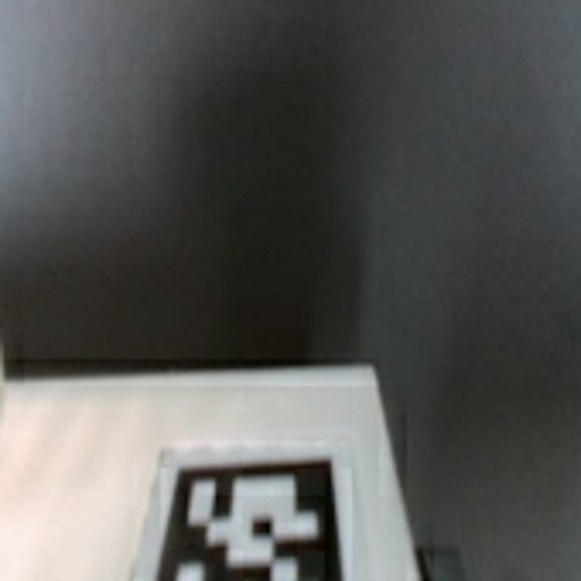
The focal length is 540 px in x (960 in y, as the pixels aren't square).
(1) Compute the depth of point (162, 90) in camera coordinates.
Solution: Approximately 0.092 metres.
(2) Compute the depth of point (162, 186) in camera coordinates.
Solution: Approximately 0.095 metres.
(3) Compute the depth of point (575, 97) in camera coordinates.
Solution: Approximately 0.091 metres.
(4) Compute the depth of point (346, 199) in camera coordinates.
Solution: Approximately 0.094 metres.
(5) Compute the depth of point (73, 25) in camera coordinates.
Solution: Approximately 0.091 metres.
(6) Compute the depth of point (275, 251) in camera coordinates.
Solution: Approximately 0.096 metres.
